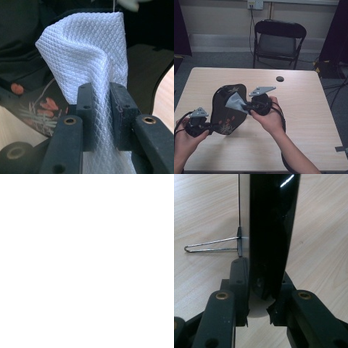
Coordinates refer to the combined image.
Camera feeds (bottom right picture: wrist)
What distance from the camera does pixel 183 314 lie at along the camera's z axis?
15.9 centimetres

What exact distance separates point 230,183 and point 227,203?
0.06 meters

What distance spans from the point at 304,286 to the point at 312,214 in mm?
155

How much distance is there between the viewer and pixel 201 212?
0.23 m

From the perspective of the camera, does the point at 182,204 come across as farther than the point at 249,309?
Yes

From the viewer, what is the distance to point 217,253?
0.21 meters

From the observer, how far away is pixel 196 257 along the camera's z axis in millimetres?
196

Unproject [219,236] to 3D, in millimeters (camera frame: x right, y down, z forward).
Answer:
(-61, -35, 223)

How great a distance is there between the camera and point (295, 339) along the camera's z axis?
0.07 meters

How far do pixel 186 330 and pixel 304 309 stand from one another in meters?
0.05

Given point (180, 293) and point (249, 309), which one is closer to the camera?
point (249, 309)

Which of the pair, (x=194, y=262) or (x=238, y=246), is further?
(x=238, y=246)

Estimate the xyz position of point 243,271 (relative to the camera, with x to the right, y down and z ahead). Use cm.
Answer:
(-1.0, 0.6, 9.1)

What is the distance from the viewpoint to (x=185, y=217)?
0.723 feet

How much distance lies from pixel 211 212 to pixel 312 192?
227 millimetres

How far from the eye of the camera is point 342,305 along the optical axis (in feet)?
0.76

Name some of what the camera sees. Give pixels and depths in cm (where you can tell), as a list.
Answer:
- board [272, 228]: 5.5 cm
- thin wire stand [210, 245]

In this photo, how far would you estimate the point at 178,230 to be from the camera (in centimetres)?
20.7
